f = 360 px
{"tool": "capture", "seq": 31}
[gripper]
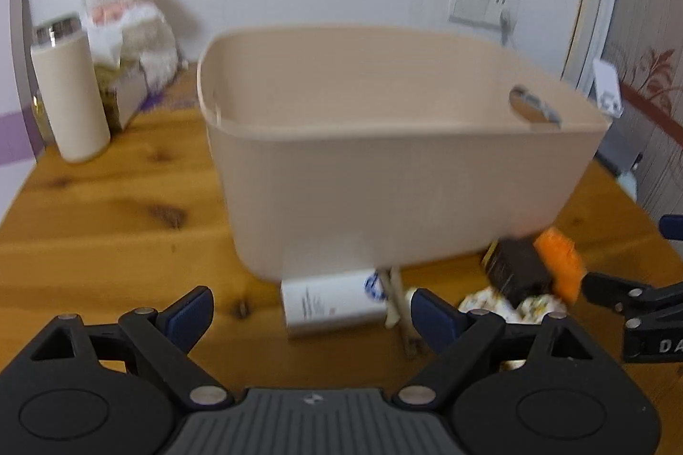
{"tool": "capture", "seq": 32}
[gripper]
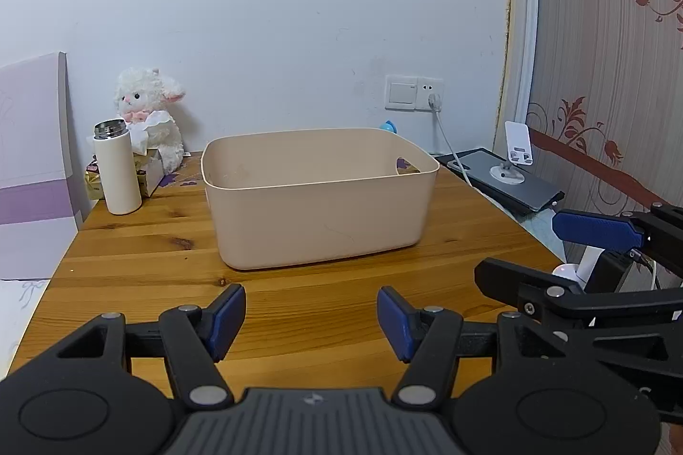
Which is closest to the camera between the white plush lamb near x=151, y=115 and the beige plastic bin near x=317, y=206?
beige plastic bin
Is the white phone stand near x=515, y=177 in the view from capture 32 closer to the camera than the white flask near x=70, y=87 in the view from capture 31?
no
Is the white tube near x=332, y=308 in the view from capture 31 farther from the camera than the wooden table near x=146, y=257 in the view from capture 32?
no
